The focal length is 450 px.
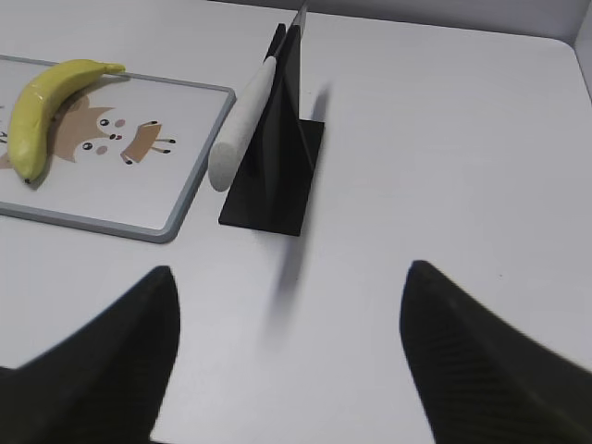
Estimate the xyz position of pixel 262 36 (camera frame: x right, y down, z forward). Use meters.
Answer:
(-0.048, -0.232, 0.626)

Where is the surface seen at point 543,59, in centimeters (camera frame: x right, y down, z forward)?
(32.0, -18.9, 59.5)

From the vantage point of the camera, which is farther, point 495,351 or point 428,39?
point 428,39

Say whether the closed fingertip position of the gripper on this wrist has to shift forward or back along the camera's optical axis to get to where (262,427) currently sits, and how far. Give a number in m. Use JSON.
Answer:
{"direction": "forward", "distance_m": 0.205}

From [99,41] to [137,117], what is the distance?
0.18 m

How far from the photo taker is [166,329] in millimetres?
107

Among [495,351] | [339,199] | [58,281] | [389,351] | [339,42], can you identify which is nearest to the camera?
[495,351]

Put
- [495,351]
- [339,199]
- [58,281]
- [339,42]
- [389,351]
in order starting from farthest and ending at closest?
1. [339,42]
2. [339,199]
3. [58,281]
4. [389,351]
5. [495,351]

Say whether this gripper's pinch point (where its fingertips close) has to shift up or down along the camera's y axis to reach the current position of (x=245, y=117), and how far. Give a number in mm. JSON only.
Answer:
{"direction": "up", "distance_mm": 85}

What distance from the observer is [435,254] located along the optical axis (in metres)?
0.41

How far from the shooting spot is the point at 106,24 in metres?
0.64

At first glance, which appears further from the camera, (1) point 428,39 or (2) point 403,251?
(1) point 428,39

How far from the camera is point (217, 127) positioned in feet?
1.67

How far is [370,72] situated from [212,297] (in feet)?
1.16

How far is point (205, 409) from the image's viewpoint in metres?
0.33

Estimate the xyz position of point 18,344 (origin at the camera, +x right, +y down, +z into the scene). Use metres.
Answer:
(-0.221, 0.111, 0.362)

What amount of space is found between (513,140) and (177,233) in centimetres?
37.4

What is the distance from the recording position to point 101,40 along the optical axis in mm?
617

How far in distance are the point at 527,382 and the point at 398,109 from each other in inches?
19.51

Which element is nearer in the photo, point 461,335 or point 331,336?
point 461,335

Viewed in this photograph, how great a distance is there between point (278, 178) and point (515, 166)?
0.25 m

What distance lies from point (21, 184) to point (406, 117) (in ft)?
1.37

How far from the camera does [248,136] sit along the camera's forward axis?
1.005ft

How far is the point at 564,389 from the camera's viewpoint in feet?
0.22

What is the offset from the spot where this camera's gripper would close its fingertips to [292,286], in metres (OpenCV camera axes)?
(-0.003, 0.045, 0.273)

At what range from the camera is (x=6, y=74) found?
56.8 cm

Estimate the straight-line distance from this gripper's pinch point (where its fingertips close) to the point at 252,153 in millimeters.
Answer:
242
